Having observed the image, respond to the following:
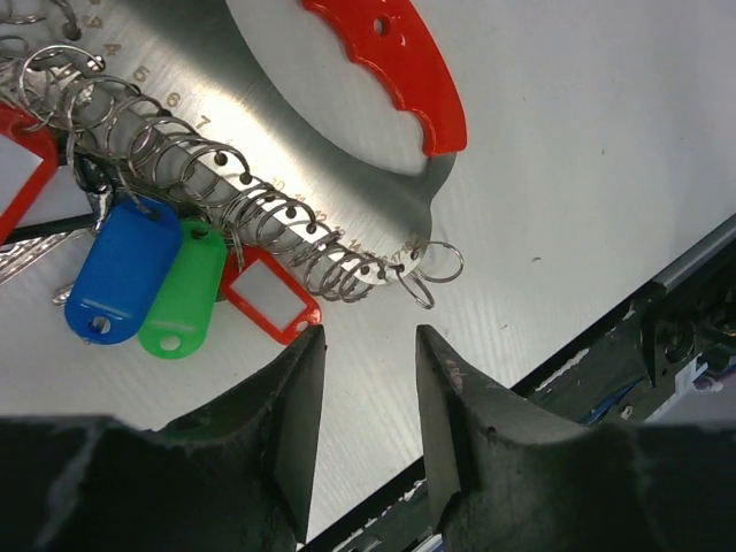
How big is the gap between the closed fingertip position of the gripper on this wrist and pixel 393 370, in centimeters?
6.9

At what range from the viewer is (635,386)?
0.323 meters

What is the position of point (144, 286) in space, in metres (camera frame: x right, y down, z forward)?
(-0.071, 0.004, 0.137)

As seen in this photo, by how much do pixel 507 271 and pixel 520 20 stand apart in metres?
0.113

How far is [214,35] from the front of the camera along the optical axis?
134mm

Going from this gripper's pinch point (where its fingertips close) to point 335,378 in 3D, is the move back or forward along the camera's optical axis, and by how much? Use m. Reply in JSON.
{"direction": "forward", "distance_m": 0.047}

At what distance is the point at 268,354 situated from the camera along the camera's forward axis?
17.7 cm

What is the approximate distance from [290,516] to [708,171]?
0.331 m

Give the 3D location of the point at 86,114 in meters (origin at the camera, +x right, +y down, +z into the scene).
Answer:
(-0.081, -0.045, 0.125)

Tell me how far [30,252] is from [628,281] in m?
0.305

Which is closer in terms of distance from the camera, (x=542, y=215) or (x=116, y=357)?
(x=116, y=357)

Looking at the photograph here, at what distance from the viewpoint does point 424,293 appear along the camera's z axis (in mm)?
206

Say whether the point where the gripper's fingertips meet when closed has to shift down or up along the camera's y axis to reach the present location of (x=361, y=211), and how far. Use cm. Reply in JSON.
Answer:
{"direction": "up", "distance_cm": 4.4}

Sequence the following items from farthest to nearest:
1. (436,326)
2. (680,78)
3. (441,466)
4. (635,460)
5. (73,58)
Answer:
(680,78), (436,326), (73,58), (441,466), (635,460)

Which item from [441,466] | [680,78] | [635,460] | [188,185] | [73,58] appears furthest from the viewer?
[680,78]

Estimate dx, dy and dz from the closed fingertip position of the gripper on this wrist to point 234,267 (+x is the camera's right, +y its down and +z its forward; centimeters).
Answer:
(-4.7, -2.2, 0.8)

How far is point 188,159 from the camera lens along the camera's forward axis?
0.462ft

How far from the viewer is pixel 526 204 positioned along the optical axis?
0.219 meters

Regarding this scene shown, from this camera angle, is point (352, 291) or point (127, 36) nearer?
point (127, 36)

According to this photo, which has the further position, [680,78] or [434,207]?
[680,78]

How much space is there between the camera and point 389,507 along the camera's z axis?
239mm

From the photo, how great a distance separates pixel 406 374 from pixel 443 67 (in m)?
0.136

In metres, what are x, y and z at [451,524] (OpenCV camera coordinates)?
(0.014, 0.046, 0.082)

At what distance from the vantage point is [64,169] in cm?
12.6

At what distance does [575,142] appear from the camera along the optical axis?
22.2cm

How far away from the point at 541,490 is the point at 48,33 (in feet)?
0.494

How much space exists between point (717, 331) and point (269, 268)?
0.342m
